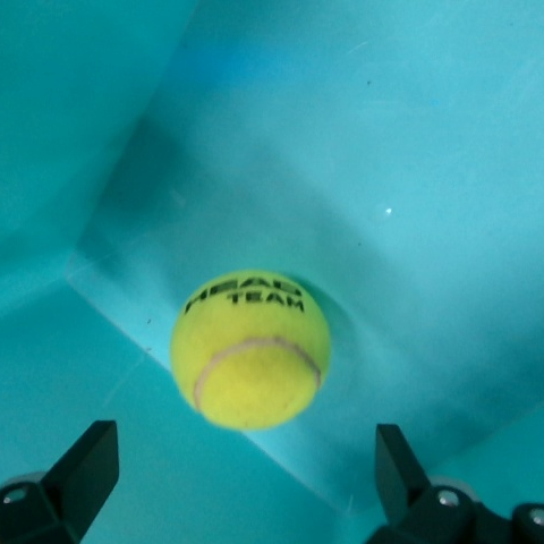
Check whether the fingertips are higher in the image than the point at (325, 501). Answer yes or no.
Yes

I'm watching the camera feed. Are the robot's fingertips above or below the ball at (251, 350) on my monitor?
Below

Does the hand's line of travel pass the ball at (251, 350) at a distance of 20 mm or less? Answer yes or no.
No

